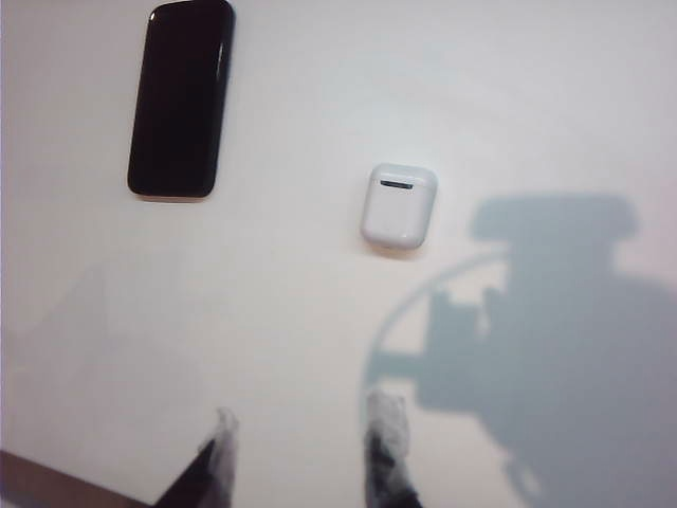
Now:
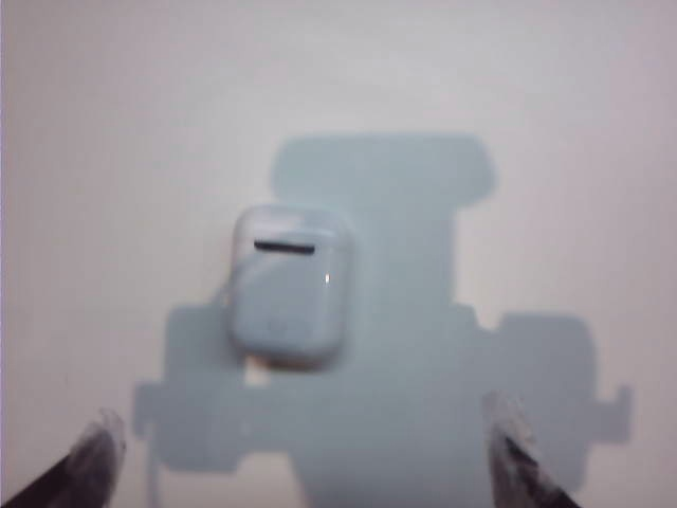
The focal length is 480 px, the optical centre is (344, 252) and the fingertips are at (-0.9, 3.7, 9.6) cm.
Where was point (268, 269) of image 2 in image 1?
[386, 196]
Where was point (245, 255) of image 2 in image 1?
[375, 188]
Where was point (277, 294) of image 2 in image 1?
[389, 209]
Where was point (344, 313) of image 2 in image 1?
[425, 225]
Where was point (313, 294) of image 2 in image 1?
[407, 211]
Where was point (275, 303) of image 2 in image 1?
[387, 214]
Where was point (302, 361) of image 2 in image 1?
[398, 251]
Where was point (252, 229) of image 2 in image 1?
[380, 174]
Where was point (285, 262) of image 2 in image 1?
[395, 192]
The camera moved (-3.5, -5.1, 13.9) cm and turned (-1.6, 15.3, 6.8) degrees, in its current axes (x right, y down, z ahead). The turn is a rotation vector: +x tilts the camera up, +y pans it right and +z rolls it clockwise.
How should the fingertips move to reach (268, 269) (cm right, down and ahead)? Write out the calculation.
In image 1: (386, 196)
Lens distortion: small
With the camera's turn undone = (386, 196) rotated by (1.6, -15.3, -6.8) degrees = (249, 184)
Parallax in y = 184 - 269 = -85 px
Pixels from centre = 184 - 252 = -68 px
Depth = (focal length * move down - pixels from centre * move ahead) / parallax = (480 * (-5.1) - (-68) * 13.9) / (-85) = (-2448 - (-945.2)) / (-85) = -1502.8 / (-85) = 17.7 cm
Right of the camera = (x - centre x) * depth / focal length = (268 - 344) * 17.7 / 480 = -2.8 cm
Down from the camera = (y - centre y) * depth / focal length = (269 - 252) * 17.7 / 480 = 0.6 cm
Offset = (right, down, depth) - fingertips = (-2.8, 0.6, 17.7) - (-0.9, 3.7, 9.6) = (-1.9, -3.1, 8.1) cm
Between the fingers? no
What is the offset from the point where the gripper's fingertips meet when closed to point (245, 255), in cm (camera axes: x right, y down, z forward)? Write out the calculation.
In image 1: (375, 188)
Lens distortion: small
With the camera's turn undone = (375, 188) rotated by (1.6, -15.3, -6.8) degrees = (237, 177)
Parallax in y = 177 - 255 = -78 px
Pixels from centre = 177 - 252 = -75 px
Depth = (focal length * move down - pixels from centre * move ahead) / parallax = (480 * (-5.1) - (-75) * 13.9) / (-78) = (-2448 - (-1042.5)) / (-78) = -1405.5 / (-78) = 18.0 cm
Right of the camera = (x - centre x) * depth / focal length = (245 - 344) * 18.0 / 480 = -3.7 cm
Down from the camera = (y - centre y) * depth / focal length = (255 - 252) * 18.0 / 480 = 0.1 cm
Offset = (right, down, depth) - fingertips = (-3.7, 0.1, 18.0) - (-0.9, 3.7, 9.6) = (-2.8, -3.6, 8.4) cm
Between the fingers? no
